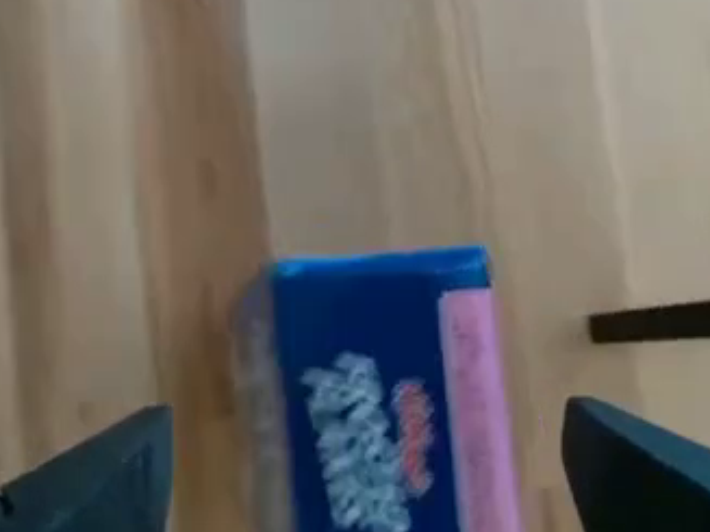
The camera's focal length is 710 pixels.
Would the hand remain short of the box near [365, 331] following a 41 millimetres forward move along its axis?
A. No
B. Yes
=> A
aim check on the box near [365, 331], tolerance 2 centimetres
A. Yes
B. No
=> A
